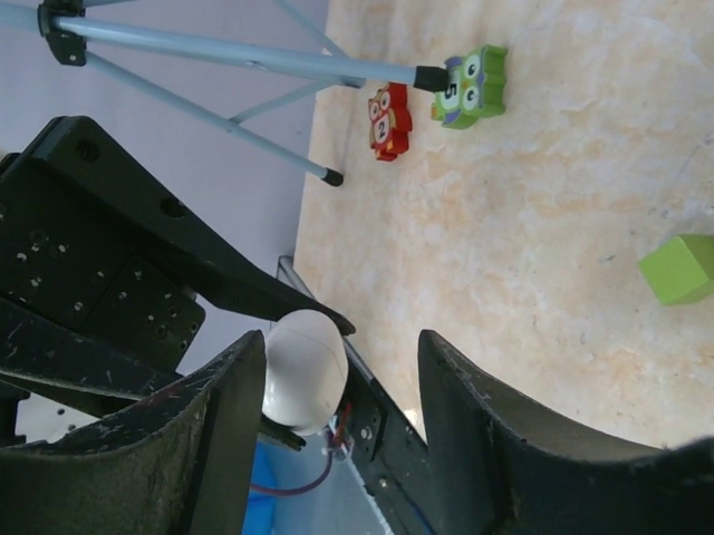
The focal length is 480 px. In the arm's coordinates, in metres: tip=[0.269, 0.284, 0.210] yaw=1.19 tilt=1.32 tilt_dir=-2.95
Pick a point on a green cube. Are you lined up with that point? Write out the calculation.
Green cube: pixel (687, 270)
Where the gripper would land if lowered vertically: (704, 329)
Error right in the image ≈ 0.008 m, ignoring height (the point only appears left of the landing spot because of the viewpoint)
Error up in the image ≈ 0.028 m
Image right, in the arm's axes = (cos(yaw), sin(yaw)) = (cos(1.19), sin(1.19)) = (0.372, 0.928)
Image up, in the arm's axes = (-sin(yaw), cos(yaw)) = (-0.928, 0.372)
Move = error right × image right + error up × image up = 0.008 × (0.372, 0.928) + 0.028 × (-0.928, 0.372) = (-0.023, 0.018) m
Target = tip + move = (0.269, 0.284) + (-0.023, 0.018) = (0.246, 0.302) m
Length of the move = √((-0.023)² + 0.018²) = 0.029 m
Lined up (within 0.02 m)? 0.029 ≥ 0.02, so no
